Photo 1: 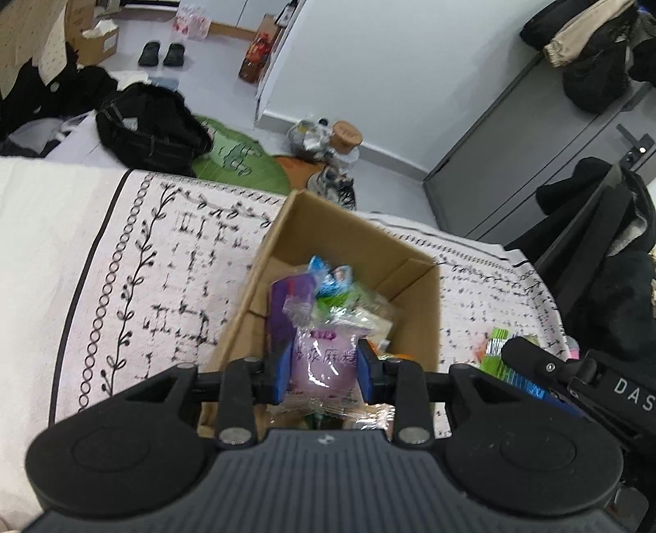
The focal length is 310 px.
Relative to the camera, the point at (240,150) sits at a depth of 1.034 m.
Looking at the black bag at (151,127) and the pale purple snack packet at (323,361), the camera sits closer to the pale purple snack packet.
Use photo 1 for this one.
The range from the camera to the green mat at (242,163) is 1.003 m.
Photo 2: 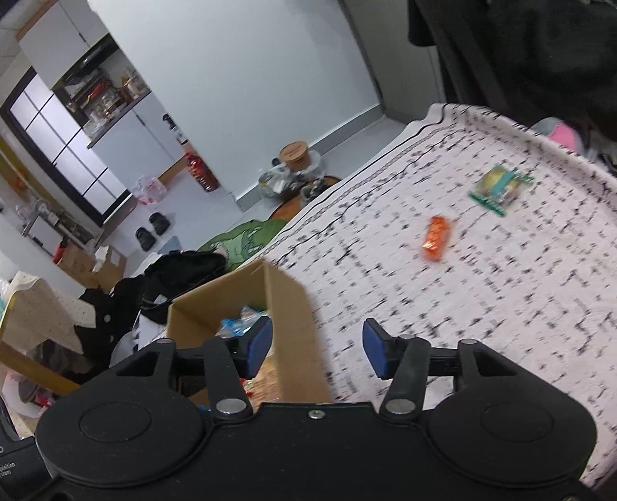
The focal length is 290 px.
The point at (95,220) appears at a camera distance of 2.382 m.
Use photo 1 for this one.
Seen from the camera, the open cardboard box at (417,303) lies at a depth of 0.277 m.
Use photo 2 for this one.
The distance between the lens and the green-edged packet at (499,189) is 0.288 m.
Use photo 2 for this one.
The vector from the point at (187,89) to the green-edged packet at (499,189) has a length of 1.165 m.
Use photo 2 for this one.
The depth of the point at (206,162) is 1.192 m.
